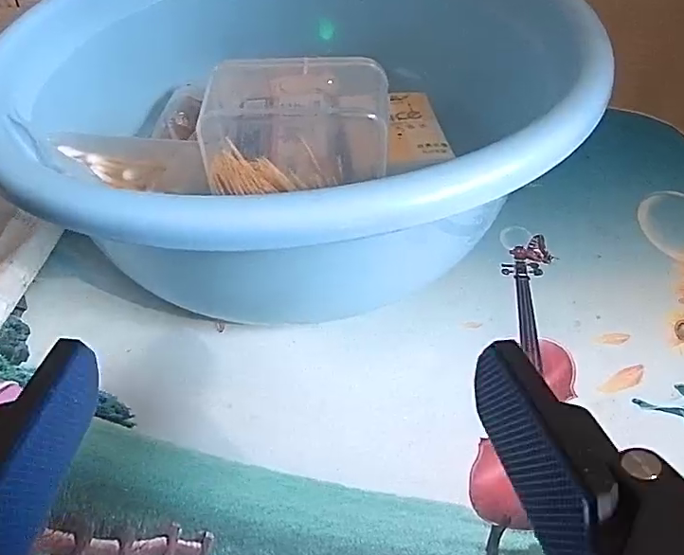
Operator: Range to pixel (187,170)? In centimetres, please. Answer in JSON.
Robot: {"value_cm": 21.7}
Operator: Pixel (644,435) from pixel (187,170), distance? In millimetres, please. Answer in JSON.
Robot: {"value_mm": 200}
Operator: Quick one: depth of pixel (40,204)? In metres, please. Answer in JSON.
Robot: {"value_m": 0.132}
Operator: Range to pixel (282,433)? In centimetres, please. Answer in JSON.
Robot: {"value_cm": 19.3}
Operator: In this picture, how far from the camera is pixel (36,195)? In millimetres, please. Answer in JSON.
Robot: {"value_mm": 133}
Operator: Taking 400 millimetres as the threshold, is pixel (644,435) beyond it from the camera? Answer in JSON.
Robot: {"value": false}
